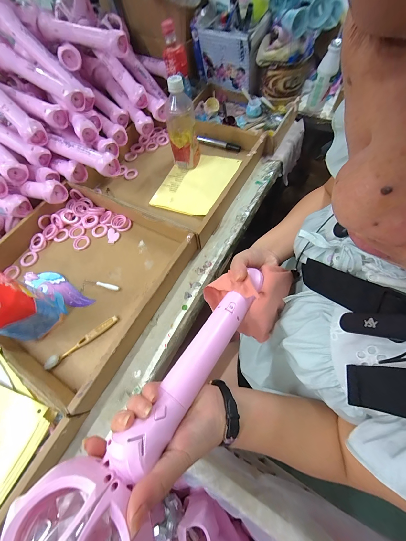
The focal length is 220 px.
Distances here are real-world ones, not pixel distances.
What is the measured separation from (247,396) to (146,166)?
0.593 meters

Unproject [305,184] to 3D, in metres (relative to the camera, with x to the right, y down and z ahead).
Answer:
(0.435, -0.364, 0.913)

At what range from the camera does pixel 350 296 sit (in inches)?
8.51

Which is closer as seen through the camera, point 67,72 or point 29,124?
point 29,124

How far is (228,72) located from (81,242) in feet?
2.083

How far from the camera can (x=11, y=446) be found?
0.291 metres

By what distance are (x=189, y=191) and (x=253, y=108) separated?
35.6 cm

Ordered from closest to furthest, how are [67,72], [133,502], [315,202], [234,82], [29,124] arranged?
[133,502] < [315,202] < [29,124] < [67,72] < [234,82]

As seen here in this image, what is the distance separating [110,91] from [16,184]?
367 mm

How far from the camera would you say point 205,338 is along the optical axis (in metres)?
0.256

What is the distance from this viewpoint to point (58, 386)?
0.343 meters

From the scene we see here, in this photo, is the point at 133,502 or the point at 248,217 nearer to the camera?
the point at 133,502

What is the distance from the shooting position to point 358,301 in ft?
0.672

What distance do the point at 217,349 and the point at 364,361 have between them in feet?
0.456

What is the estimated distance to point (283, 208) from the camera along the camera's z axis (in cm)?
99.5

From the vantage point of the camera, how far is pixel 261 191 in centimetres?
52.6

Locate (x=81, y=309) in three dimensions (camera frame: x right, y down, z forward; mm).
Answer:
(-236, 75, 418)

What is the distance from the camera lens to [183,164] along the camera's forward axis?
1.839 feet

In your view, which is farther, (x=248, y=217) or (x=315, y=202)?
(x=248, y=217)

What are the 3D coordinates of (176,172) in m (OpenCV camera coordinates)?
(-0.071, -0.260, 0.570)

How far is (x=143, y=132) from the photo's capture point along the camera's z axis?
593 millimetres

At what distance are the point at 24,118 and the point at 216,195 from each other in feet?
1.450

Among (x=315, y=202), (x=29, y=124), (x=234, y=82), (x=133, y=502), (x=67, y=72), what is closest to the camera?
(x=133, y=502)
